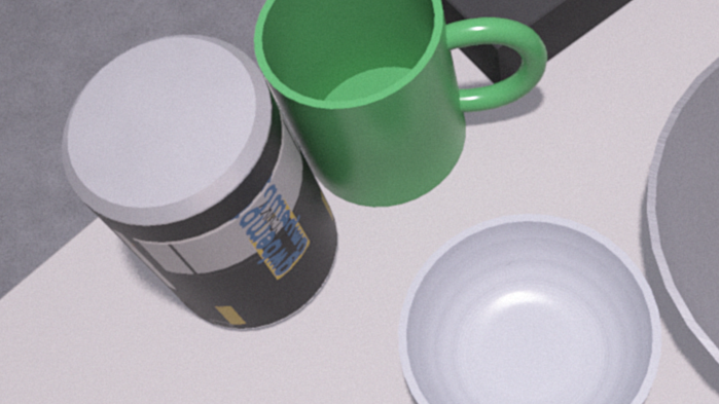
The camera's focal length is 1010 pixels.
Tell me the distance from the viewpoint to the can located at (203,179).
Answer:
32.3cm
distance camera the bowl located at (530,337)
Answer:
38.7cm
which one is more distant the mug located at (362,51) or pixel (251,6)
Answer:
pixel (251,6)
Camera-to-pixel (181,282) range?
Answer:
37.1cm
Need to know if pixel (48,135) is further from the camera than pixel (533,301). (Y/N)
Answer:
Y
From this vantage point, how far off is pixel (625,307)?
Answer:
37.2cm
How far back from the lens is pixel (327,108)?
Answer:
36.1cm
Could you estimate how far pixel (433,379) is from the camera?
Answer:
37.6cm
